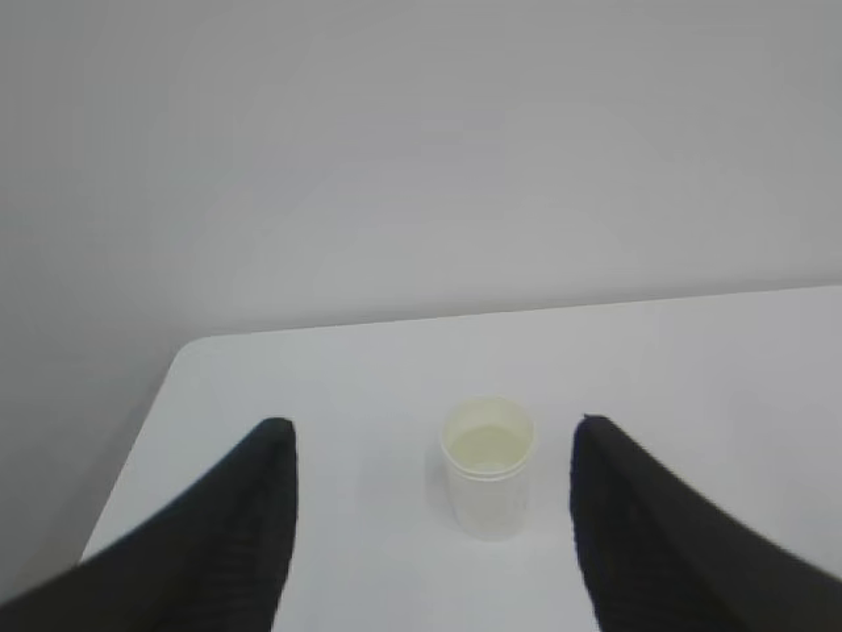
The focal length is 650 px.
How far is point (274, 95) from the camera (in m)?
0.561
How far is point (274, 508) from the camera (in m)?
0.104
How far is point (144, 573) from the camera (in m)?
0.072
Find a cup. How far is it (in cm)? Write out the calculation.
Pixel: (487, 433)
Edge pixels: (488, 398), (488, 539)
Apparent span = 539 − 398 = 141 px
Actual span ≈ 9.9 cm
Depth = focal length × actual span / apparent span = 650 × 9.9 / 141 = 45.6 cm
